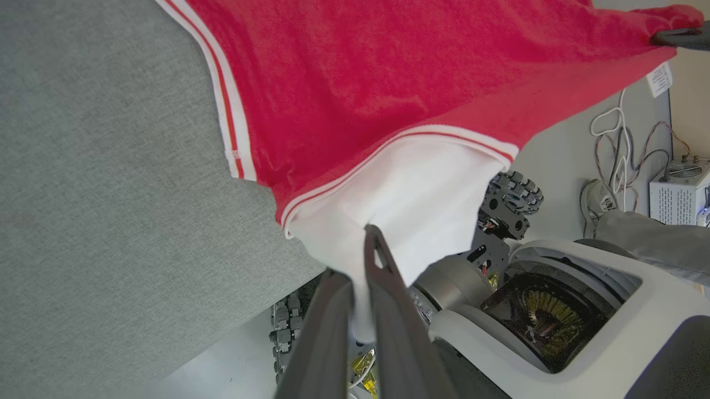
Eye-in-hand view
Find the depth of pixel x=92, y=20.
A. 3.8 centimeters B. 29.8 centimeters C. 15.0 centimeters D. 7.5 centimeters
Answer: C
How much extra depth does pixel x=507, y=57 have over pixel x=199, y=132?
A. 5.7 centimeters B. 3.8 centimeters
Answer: A
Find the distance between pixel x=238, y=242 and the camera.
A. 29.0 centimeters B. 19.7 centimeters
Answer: B
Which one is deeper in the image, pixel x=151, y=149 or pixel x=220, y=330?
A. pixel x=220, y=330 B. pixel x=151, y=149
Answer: A
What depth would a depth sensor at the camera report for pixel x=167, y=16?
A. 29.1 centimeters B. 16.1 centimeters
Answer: B
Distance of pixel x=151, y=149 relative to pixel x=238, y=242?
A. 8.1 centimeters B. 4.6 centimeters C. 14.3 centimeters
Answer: A
